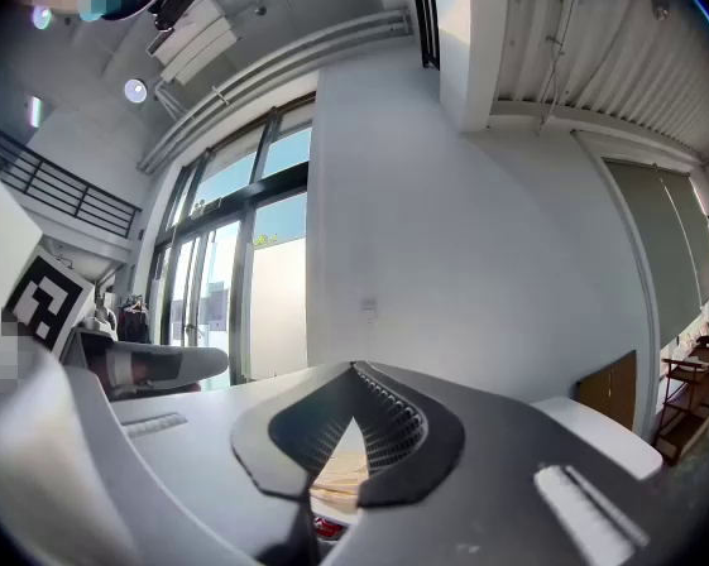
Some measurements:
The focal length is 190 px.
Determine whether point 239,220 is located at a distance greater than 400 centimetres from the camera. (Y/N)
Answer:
N.
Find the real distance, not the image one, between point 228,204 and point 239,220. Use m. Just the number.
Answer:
0.345
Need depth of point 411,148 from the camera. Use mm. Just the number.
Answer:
1110
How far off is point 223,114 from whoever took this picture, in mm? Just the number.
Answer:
2252
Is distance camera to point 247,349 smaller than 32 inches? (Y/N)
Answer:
N.
